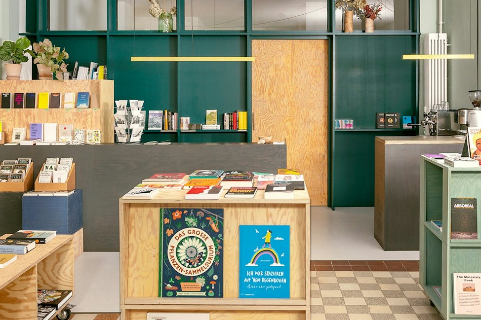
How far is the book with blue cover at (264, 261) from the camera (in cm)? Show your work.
Edges: (264, 225), (264, 298)
Actual size ≈ 37.0 cm
Apparent size = 298 - 225 = 73 px
Focal length ≈ 480 px
Depth = focal length * actual size / apparent size = 480 * 37.0 / 73 = 243.3 cm
